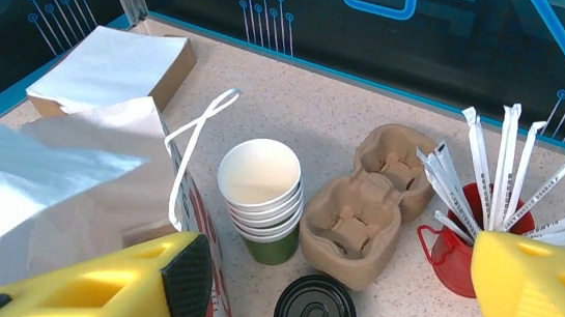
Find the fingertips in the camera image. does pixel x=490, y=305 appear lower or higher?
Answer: Pixel x=490, y=305 is lower in the camera image.
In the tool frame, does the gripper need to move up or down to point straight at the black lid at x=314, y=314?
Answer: For pointing at the black lid at x=314, y=314, the required vertical shift in gripper coordinates is down.
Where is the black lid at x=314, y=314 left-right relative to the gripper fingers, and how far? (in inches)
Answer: For the black lid at x=314, y=314: 0.9 in to the left.
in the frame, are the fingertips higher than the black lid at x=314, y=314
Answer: Yes.
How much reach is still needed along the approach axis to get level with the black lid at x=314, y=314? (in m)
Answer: It's 0.227 m.
